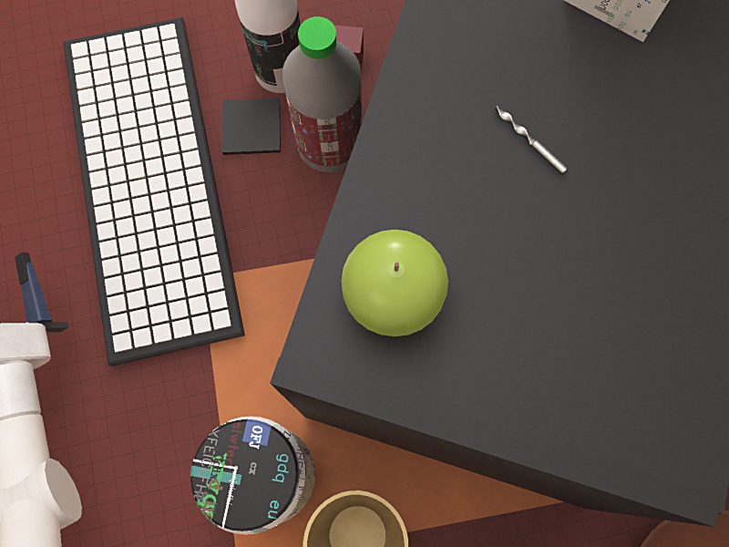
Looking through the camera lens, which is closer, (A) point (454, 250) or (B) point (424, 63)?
(A) point (454, 250)

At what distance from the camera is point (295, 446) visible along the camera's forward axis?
56.4cm

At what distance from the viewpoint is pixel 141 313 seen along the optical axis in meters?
0.698

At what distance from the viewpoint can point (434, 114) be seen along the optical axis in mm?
488

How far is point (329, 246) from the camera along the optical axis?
464 millimetres

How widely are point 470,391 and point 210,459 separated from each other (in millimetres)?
219

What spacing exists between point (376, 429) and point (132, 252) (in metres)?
0.328

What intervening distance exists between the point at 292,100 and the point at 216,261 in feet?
0.585

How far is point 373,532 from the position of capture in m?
0.656

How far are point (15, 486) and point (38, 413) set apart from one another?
0.063 metres

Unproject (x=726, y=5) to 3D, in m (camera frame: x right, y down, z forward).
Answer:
(0.253, -0.187, 0.510)

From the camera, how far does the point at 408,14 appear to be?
0.509m

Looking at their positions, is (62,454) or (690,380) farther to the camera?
(62,454)

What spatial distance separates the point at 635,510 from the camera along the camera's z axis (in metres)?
0.485

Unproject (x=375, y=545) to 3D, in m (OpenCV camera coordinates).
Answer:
(0.010, 0.243, 0.653)

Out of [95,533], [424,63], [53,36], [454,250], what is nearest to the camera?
[454,250]

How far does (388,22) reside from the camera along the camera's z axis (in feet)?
2.635
